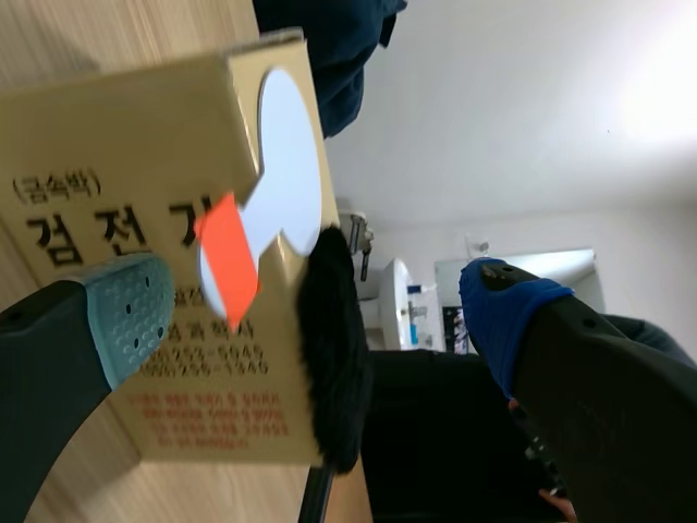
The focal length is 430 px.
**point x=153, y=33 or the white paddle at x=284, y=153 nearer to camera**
white paddle at x=284, y=153

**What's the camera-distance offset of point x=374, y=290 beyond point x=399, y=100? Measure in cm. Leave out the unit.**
111.7

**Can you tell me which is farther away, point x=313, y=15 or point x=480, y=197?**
point x=480, y=197

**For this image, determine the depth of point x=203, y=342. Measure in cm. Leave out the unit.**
16.3

